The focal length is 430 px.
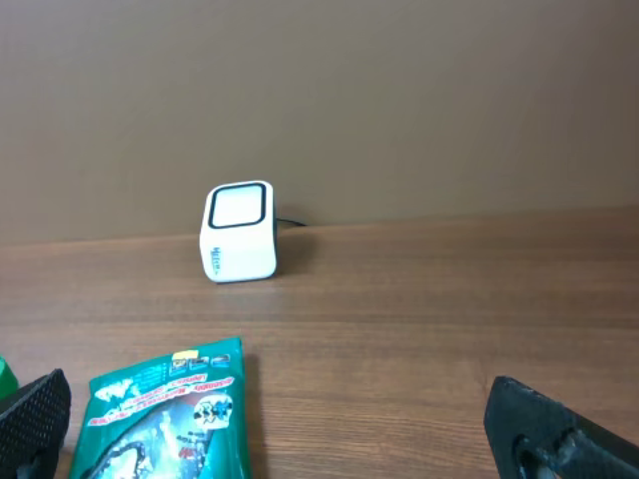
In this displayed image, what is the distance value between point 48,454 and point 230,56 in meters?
0.544

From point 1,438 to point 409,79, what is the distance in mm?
548

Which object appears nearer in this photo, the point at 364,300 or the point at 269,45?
the point at 364,300

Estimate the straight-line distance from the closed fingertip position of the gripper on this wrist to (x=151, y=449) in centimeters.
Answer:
24.0

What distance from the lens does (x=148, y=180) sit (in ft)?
2.091

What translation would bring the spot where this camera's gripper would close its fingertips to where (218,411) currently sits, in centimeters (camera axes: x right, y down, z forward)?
(-6.3, 8.9, 21.0)

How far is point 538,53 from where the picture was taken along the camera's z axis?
20.25 inches

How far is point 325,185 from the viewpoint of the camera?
2.015 feet

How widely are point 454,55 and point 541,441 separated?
20.59 inches

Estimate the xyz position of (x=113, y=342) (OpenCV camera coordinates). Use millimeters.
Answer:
(-215, 108, 433)

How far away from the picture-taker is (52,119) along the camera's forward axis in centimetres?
60.6

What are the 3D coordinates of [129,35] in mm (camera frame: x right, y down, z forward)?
(-249, -269, 542)

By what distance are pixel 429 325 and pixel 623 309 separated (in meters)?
0.166

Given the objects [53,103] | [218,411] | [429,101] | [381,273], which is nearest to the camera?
[218,411]

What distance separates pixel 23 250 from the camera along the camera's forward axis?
2.280 feet

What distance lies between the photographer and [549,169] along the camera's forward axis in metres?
0.574

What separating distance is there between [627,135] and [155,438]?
60.4 cm

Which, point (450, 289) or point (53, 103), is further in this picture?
point (53, 103)

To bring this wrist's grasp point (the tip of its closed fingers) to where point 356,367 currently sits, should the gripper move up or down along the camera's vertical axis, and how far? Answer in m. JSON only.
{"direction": "down", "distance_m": 0.073}

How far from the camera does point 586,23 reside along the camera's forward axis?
497 millimetres

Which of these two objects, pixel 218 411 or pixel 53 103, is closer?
pixel 218 411

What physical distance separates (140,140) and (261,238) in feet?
0.873

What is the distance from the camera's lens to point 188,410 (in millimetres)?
306

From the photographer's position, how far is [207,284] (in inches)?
20.63

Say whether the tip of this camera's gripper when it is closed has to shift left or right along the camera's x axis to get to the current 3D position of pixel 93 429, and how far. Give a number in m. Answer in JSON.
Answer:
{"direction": "left", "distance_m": 0.160}

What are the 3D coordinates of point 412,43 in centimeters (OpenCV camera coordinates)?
(10.8, -23.2, 52.0)

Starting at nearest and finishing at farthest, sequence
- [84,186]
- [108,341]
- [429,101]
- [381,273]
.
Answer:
[108,341]
[381,273]
[429,101]
[84,186]
